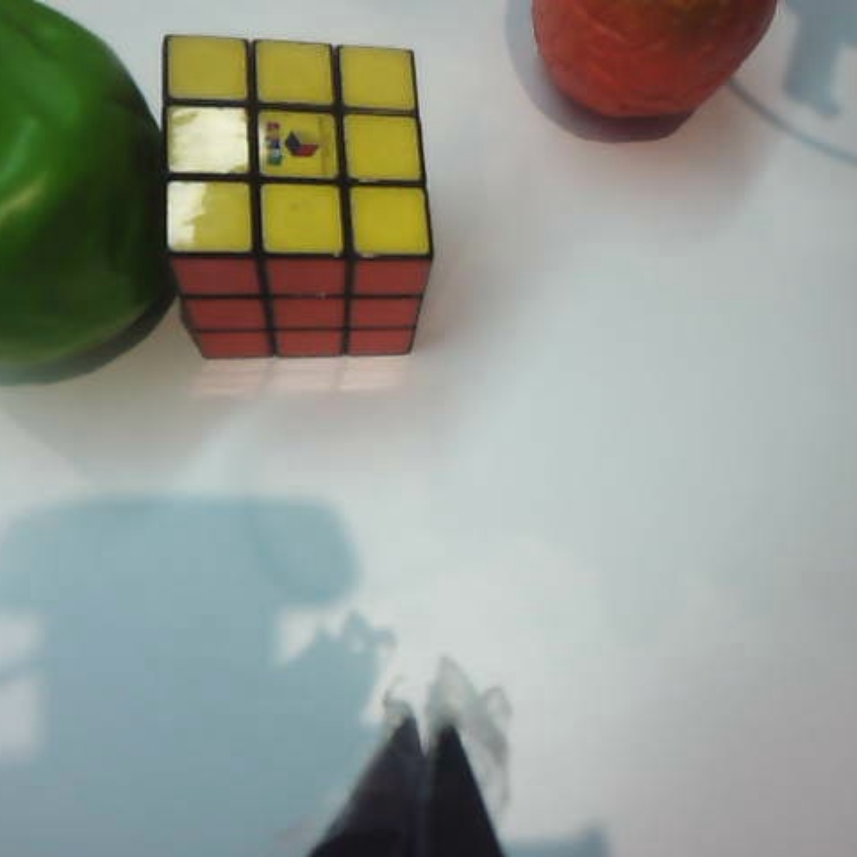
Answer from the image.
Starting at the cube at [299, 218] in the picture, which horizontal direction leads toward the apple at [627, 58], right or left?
right
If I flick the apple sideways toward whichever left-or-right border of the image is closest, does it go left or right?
right
